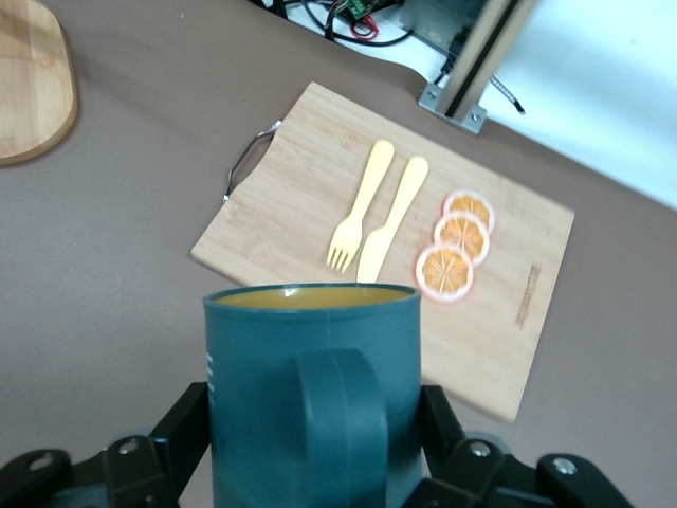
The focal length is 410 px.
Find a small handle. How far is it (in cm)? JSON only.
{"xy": [344, 402], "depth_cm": 10.0}
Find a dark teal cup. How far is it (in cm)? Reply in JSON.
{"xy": [313, 364], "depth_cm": 10.7}
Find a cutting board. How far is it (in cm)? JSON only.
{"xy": [269, 237], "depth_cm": 38.9}
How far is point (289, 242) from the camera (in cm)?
38.9
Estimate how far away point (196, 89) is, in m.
0.456
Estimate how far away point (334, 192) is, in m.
0.415
